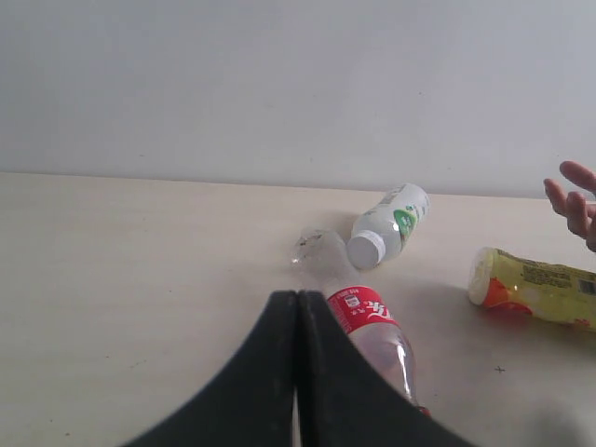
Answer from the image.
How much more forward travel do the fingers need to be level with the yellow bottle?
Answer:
30 centimeters
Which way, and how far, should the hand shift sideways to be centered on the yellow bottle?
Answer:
25 centimeters right
